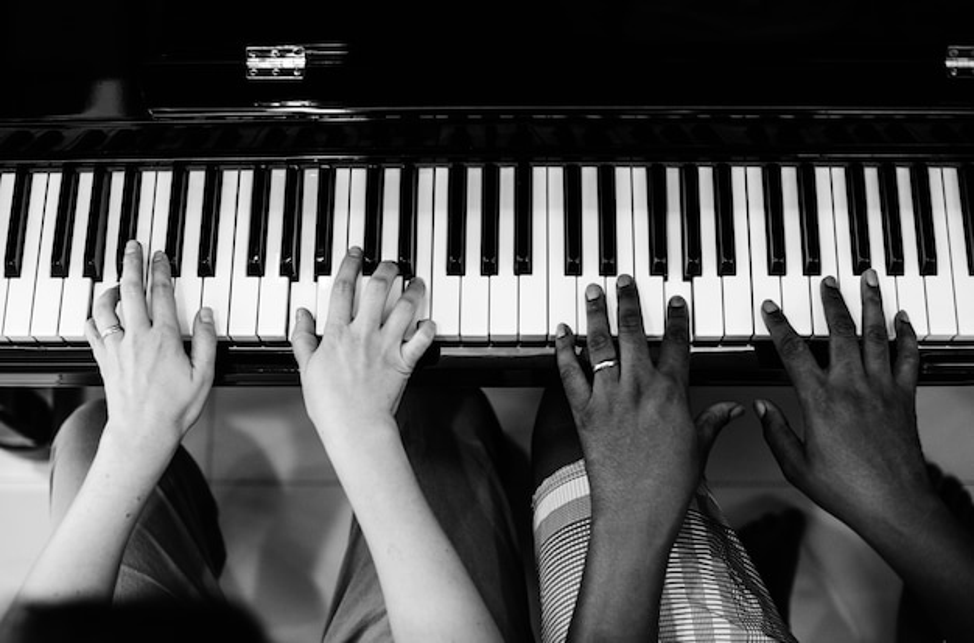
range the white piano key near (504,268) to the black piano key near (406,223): 9.0 centimeters
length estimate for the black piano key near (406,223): 9.4 centimeters
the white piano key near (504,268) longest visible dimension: 14.2 centimeters
